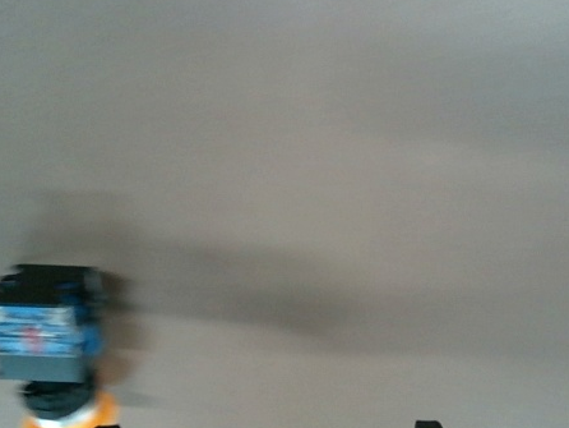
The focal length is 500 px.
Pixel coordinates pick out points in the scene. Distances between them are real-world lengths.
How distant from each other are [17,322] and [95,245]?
0.040 metres

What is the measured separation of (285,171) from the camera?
186mm

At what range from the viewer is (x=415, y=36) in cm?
16.3

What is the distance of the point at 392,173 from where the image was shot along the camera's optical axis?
185mm

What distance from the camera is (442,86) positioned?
170 millimetres

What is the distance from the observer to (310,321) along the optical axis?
218 millimetres

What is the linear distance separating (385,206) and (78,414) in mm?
160

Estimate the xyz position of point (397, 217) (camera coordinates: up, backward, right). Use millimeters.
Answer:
(-2, -194, 45)

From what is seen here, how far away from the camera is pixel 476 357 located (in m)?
0.226

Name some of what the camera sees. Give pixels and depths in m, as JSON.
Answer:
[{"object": "orange-capped button", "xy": [44, 350], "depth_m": 0.192}]

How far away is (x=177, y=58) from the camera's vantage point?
0.169 m

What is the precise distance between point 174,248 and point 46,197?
5.2 centimetres

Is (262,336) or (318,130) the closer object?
(318,130)

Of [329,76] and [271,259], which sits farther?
[271,259]

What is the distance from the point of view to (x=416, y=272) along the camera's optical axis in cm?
20.5

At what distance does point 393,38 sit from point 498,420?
0.199 m

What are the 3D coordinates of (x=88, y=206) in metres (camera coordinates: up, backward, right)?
(0.003, -0.195, -0.076)

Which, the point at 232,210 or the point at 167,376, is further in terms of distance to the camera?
the point at 167,376
